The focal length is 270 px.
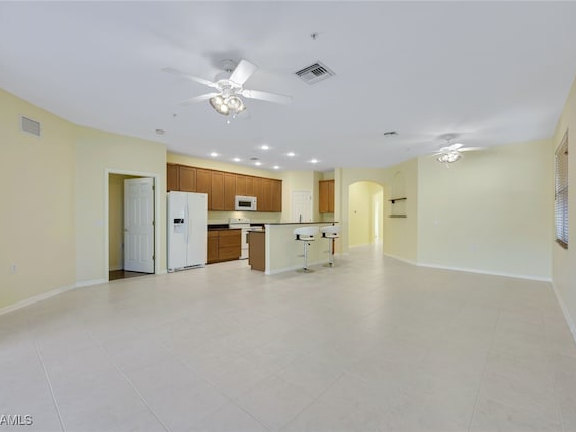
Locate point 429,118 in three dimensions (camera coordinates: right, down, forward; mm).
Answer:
(2165, -1487, 4099)

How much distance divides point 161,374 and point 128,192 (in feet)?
16.0

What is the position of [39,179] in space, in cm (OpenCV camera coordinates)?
(-358, -53, 384)

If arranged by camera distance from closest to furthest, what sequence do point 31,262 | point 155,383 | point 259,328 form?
1. point 155,383
2. point 259,328
3. point 31,262

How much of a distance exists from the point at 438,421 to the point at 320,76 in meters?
3.03

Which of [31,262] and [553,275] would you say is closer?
[31,262]

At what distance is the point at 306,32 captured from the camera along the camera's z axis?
85.3 inches

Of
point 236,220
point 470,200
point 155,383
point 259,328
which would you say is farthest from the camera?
point 236,220

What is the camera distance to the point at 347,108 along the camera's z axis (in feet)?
12.3

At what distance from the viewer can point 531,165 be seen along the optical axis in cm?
524

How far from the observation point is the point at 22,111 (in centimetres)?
356

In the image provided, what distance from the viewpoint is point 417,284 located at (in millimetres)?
4800

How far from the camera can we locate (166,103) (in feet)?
11.9

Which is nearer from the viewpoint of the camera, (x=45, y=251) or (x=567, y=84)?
(x=567, y=84)

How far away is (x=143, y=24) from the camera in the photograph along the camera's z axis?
2.09 metres

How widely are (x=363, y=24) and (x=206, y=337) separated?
3139 millimetres

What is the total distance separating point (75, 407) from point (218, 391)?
2.93 ft

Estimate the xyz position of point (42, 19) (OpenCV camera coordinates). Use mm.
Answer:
(-1908, -1523, 2060)

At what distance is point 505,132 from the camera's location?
185 inches

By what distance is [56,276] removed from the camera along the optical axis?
4.15m

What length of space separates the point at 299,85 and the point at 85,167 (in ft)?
13.3

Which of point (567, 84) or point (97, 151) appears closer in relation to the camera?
point (567, 84)

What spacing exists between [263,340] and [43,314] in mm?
2919
